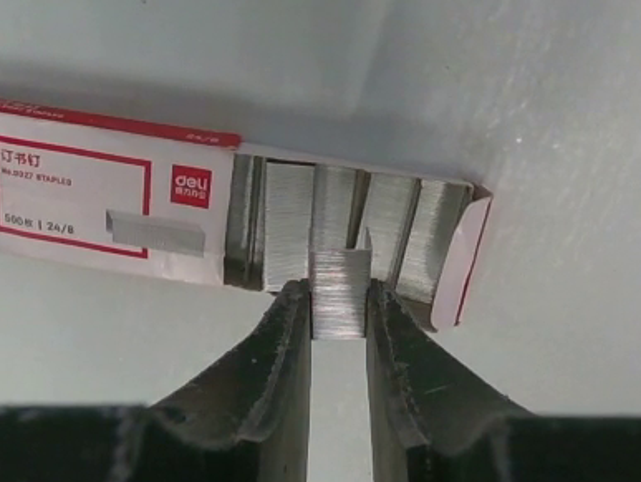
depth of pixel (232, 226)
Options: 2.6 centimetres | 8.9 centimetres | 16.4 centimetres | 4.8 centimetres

16.4 centimetres

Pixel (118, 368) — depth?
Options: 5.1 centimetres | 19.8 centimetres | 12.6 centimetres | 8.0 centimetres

19.8 centimetres

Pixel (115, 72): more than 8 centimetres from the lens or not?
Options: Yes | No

Yes

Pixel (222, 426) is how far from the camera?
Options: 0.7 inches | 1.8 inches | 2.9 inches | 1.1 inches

2.9 inches

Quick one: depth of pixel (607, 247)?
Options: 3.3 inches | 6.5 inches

6.5 inches

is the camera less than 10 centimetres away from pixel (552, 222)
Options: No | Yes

No

